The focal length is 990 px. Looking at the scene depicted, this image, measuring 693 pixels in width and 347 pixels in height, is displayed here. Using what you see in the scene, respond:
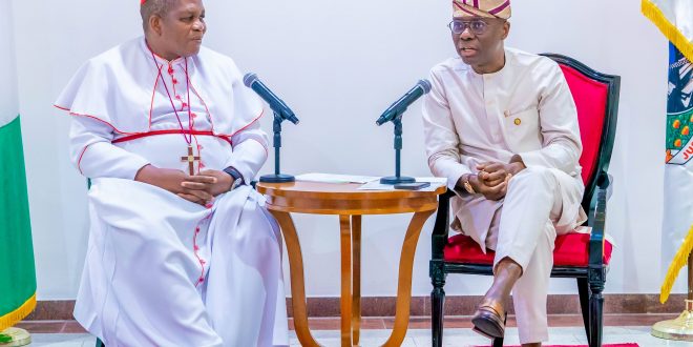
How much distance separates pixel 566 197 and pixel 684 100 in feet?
3.97

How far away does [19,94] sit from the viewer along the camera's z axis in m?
5.16

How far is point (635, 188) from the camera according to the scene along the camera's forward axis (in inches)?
214

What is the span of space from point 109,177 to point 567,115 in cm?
201

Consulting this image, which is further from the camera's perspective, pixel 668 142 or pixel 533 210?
pixel 668 142

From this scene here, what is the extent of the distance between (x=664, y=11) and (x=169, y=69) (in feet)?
7.98

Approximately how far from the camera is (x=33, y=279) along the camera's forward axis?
4816mm

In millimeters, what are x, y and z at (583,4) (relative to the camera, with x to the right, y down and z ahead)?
(1262, -898, 5297)

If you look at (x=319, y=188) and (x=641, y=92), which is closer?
(x=319, y=188)

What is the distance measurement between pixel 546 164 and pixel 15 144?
2447 mm

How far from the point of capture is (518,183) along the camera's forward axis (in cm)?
395

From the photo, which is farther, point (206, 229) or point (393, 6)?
point (393, 6)

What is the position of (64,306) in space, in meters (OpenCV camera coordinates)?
(-1.51, 0.71, 5.33)

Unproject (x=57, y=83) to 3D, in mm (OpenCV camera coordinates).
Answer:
(-1506, -467, 5172)

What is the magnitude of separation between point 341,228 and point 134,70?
1.23 meters

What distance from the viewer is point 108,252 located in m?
3.89

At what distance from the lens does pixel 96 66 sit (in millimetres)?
4258

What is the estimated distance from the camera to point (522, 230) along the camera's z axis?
382 centimetres

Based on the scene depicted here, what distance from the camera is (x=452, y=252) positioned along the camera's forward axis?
4.18m

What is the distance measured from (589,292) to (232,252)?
5.00 feet

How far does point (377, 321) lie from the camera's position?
5383 mm
